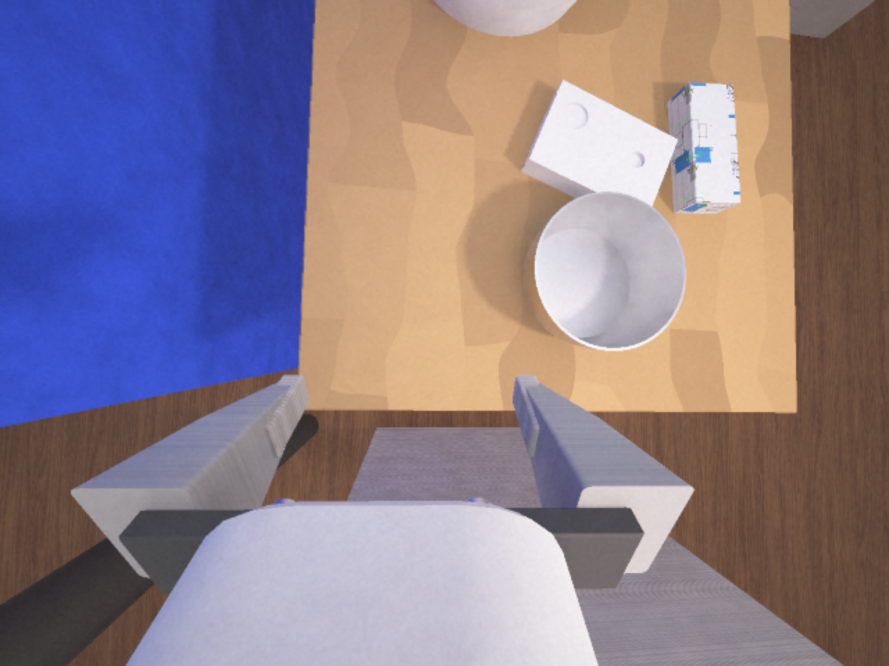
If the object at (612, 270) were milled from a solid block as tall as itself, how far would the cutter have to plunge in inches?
2
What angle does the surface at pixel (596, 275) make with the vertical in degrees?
90
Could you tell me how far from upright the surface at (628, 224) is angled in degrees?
10
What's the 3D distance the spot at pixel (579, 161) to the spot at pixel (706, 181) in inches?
5
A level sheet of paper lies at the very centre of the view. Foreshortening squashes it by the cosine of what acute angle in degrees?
6
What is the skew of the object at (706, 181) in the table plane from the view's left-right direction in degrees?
88
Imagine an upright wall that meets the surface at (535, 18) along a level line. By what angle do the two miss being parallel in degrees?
18
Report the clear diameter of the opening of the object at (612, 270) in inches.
5
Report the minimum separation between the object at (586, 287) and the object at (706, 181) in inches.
3
